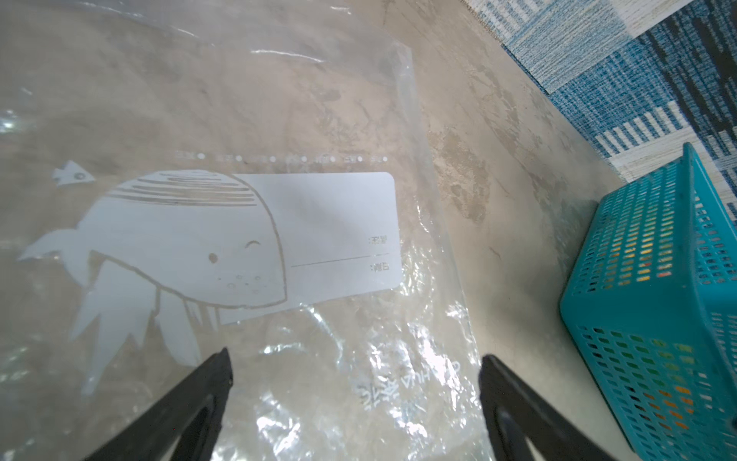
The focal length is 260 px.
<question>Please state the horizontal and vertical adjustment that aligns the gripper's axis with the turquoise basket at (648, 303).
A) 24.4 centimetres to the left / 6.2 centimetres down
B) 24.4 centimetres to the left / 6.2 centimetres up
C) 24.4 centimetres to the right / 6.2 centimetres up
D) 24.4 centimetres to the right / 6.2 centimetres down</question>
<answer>D</answer>
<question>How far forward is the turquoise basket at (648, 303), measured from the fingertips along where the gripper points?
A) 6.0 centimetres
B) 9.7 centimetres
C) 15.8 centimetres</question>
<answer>B</answer>
